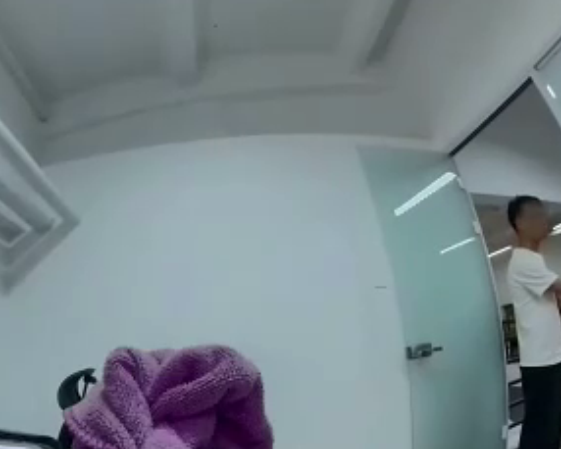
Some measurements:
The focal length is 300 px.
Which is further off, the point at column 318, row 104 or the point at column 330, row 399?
The point at column 318, row 104

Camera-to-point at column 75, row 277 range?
Roughly 1.43m

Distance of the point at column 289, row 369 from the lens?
Roughly 1.52m

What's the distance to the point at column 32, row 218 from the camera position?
Roughly 1.39m

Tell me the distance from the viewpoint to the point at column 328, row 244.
Roughly 1.91m

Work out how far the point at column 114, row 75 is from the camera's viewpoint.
Roughly 2.15m

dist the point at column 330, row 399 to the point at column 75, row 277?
Roughly 1.64m

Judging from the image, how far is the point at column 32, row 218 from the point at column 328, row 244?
Roughly 1.83m

